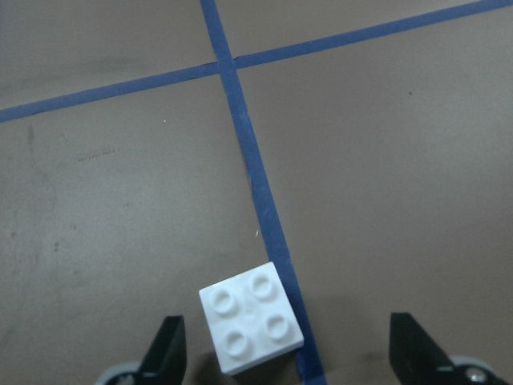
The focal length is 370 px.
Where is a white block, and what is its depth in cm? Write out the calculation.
Pixel: (253, 326)
Endpoints: (232, 277), (265, 360)
Apparent size = √((265 − 232)² + (360 − 277)²) = 89 px
Physical size ≈ 3.2 cm
Depth = focal length × physical size / apparent size = 370 × 3.2 / 89 = 13.3 cm
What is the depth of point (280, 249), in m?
0.171
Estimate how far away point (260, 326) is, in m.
0.136
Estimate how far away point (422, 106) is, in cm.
20.4
